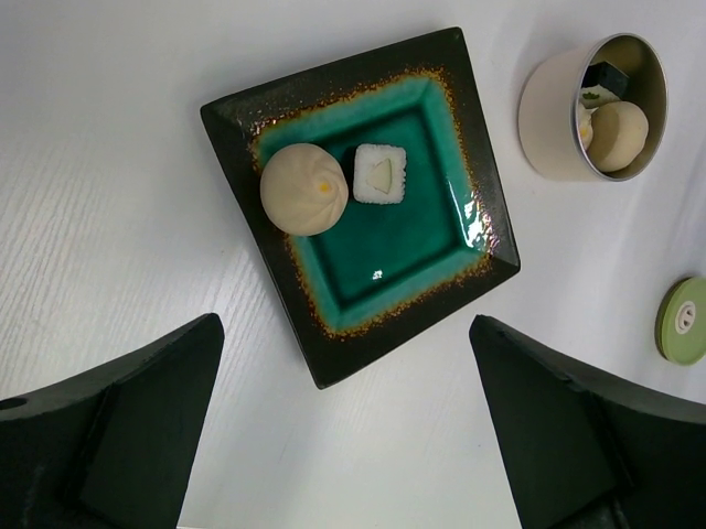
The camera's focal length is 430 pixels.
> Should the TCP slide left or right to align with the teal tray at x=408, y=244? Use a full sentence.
To reach the teal tray, the hand has to go right.
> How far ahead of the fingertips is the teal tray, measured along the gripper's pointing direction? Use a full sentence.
The axial distance from the jaws to the teal tray is 15.5 centimeters.
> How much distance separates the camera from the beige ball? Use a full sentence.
The depth at the beige ball is 35.5 centimeters.
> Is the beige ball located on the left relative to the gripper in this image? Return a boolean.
False
